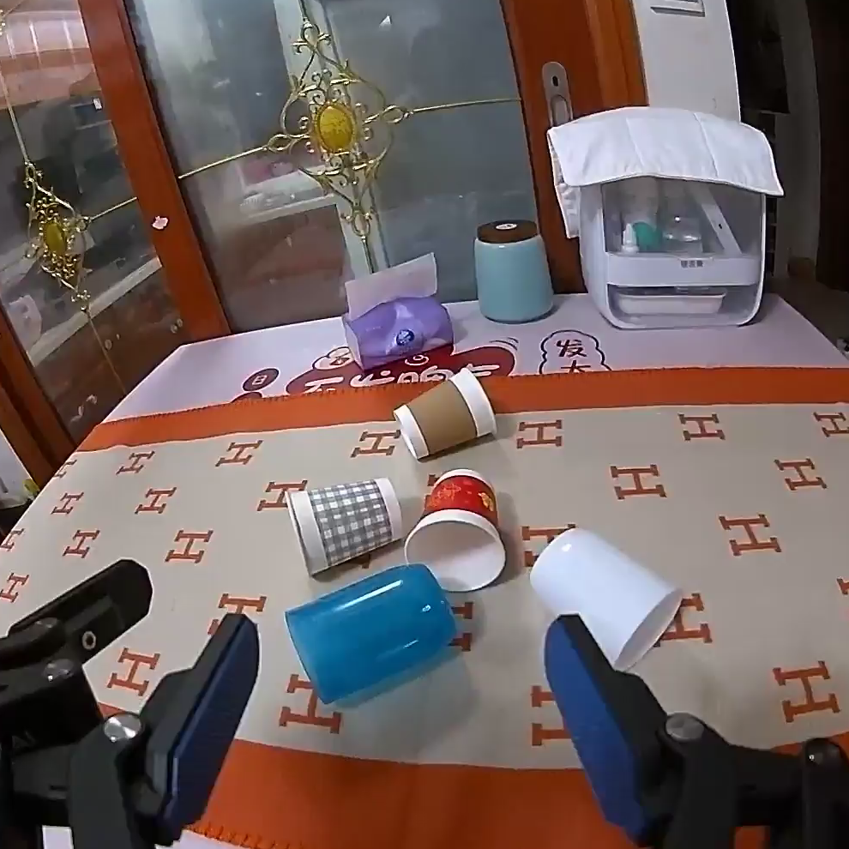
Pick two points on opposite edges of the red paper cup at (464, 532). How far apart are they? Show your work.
True span ~ 6.5 cm
Endpoints: (423, 513), (505, 552)
Apparent span = sqrt((505 - 423)**2 + (552 - 513)**2) = 91 px
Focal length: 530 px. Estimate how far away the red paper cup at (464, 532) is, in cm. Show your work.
Distance from the camera = focal length * true span / apparent span = 530 * 6.5 / 91 = 37.9 cm
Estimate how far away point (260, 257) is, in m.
0.862
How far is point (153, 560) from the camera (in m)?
0.489
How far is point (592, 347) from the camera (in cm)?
63.0
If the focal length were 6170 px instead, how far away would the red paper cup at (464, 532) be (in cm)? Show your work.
Distance from the camera = focal length * true span / apparent span = 6170 * 6.5 / 91 = 440.7 cm
